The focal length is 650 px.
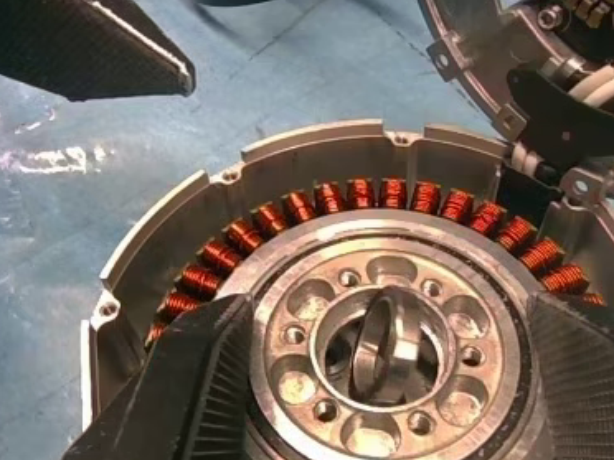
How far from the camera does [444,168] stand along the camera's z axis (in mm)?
129

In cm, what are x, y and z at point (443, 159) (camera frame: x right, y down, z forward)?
(2.7, -1.4, 12.9)

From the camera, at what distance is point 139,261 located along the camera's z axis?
0.11 m

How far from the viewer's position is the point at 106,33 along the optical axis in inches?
4.75

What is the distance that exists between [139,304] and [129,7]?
0.181ft

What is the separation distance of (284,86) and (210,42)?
1.29 inches

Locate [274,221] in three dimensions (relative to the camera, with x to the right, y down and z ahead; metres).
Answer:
(-0.006, -0.001, 0.124)

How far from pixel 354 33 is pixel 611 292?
0.12 metres

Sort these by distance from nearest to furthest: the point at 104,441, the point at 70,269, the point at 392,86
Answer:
the point at 104,441 < the point at 70,269 < the point at 392,86

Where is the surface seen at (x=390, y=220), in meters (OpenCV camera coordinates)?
(0.015, -0.002, 0.121)

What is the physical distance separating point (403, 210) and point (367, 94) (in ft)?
0.24

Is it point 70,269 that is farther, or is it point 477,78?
point 70,269

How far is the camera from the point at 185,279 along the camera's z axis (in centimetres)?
11.6

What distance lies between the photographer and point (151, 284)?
0.380 ft

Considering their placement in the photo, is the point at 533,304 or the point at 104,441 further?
the point at 533,304

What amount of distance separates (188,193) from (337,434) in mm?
51

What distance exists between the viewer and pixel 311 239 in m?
0.12

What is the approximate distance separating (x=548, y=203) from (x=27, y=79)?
108 millimetres

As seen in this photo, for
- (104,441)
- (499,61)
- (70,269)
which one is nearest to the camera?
(104,441)

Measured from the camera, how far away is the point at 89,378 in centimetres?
9.8

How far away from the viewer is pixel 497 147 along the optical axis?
0.404 ft

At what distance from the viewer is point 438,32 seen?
0.404ft

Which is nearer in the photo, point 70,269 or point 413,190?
point 413,190
